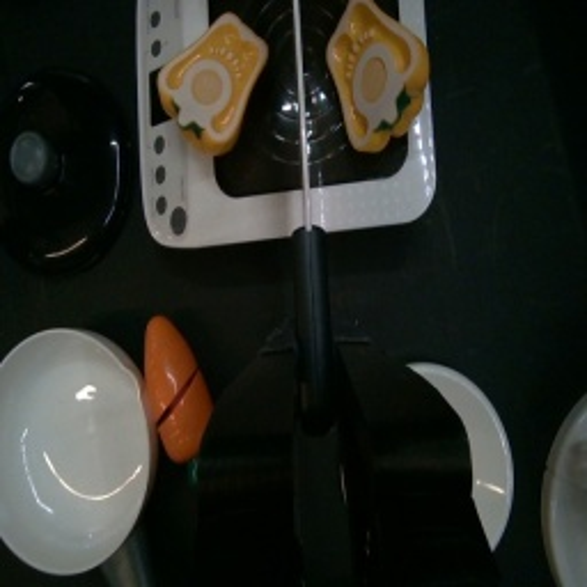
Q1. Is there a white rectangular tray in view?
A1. yes

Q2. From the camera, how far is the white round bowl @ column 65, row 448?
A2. 9 inches

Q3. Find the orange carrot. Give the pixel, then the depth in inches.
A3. column 177, row 381, 8 inches

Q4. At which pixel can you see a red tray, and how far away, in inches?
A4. I can't answer that: there isn't a red tray in the photo.

